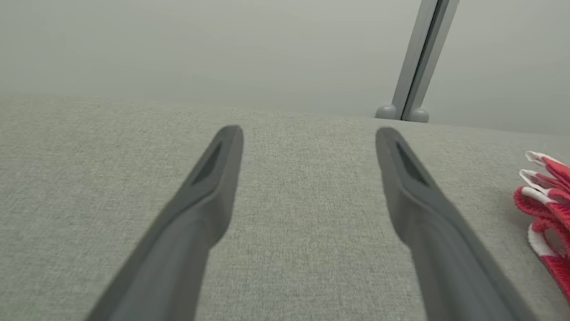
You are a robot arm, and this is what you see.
- Depth-wise, the spot at pixel 59,21 or the spot at pixel 3,130: which comes first? Reply in plain English.
- Looking at the spot at pixel 59,21 and the spot at pixel 3,130, the camera sits closer to the spot at pixel 3,130.
- Can you tell me whether the spot at pixel 245,231 or the spot at pixel 179,204 is closer to the camera? Reply in plain English.
- When the spot at pixel 245,231 and the spot at pixel 179,204 are compared by distance to the camera, the closer is the spot at pixel 179,204.
- What is the depth value of the spot at pixel 382,271? Give it in cm. Reply in plain English.
- The spot at pixel 382,271 has a depth from the camera of 21.9 centimetres.
- What depth does the camera see the spot at pixel 80,312 at? Give it in cm. Reply in plain English.
- Measured from the camera, the spot at pixel 80,312 is 19.0 centimetres away.
- What's the camera's distance to the spot at pixel 502,219? Give it in cm. Reply in plain English.
- The spot at pixel 502,219 sits 26.2 centimetres from the camera.
- Give me the direct distance from the spot at pixel 179,204 to the spot at pixel 502,219. Give it in cm. Reply in plain English.
- The distance separating the spot at pixel 179,204 and the spot at pixel 502,219 is roughly 26.6 centimetres.
